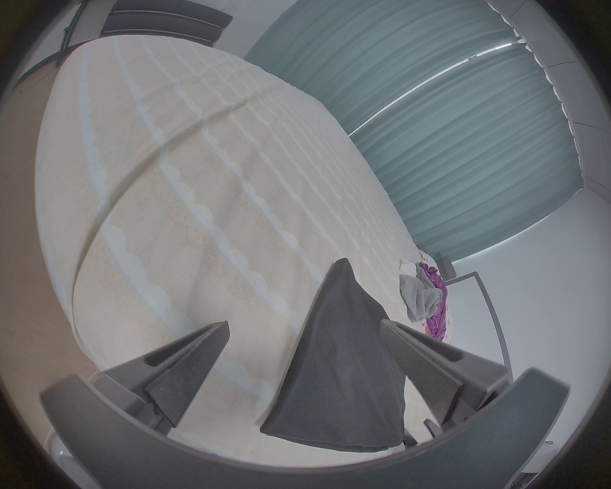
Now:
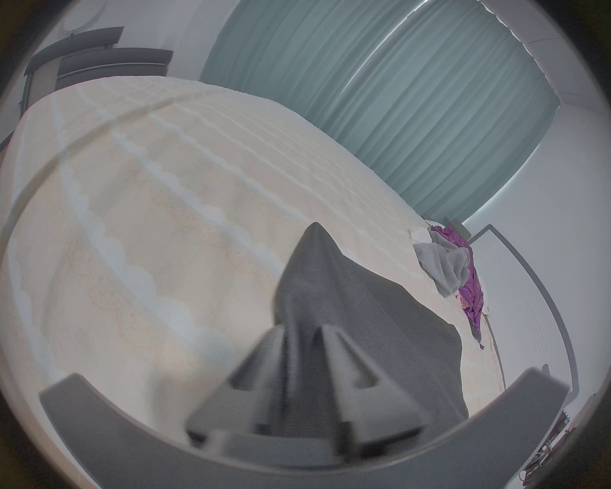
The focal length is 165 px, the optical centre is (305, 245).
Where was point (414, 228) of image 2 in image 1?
[405, 261]
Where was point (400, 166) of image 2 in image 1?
[413, 194]
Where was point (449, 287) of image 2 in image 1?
[416, 315]
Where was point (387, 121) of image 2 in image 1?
[415, 151]
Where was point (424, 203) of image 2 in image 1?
[424, 234]
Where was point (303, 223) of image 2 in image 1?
[335, 252]
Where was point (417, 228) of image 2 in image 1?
[408, 262]
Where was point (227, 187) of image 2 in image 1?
[295, 217]
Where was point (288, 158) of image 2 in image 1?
[329, 186]
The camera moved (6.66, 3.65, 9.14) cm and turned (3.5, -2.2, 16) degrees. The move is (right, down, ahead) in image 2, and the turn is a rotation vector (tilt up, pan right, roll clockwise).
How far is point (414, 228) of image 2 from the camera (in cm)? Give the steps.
Match in image 1: (405, 261)
Lens distortion: too large to triangulate
Depth by eye ≈ 45.9 cm
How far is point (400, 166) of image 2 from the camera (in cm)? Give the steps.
Match in image 1: (413, 194)
Lens distortion: too large to triangulate
Depth by eye ≈ 125.3 cm
